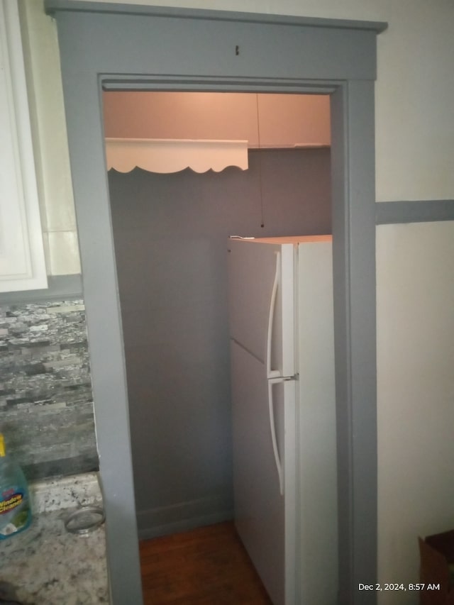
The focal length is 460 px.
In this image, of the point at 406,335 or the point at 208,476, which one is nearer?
the point at 406,335

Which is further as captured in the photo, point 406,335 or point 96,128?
point 406,335

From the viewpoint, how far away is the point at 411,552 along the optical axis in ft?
5.68

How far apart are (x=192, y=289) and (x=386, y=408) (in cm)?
119

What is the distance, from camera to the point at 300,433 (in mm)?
1748

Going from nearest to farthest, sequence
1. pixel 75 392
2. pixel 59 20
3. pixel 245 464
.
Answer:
pixel 59 20, pixel 75 392, pixel 245 464

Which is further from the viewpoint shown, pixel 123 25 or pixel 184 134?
pixel 184 134

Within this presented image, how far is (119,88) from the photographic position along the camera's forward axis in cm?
129

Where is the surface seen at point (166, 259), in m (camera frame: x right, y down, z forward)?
(-0.31, -0.22, 2.38)

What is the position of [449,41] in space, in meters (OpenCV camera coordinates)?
(0.72, -0.84, 1.49)

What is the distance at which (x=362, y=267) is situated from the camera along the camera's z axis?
1508 mm

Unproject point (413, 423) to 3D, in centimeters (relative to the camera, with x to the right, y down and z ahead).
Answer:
(68, 44, 168)

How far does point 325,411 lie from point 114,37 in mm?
1409

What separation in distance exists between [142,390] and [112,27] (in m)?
1.72

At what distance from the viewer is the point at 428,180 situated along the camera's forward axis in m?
1.56

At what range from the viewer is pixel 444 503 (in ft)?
5.79

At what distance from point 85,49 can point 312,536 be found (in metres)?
1.82

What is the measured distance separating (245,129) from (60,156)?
140cm

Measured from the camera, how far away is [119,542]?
1348 millimetres

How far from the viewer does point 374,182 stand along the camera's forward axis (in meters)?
1.49

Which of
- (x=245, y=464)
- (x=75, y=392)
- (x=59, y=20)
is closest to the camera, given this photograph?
(x=59, y=20)

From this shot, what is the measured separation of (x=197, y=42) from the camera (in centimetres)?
125

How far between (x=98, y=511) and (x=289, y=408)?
765 mm
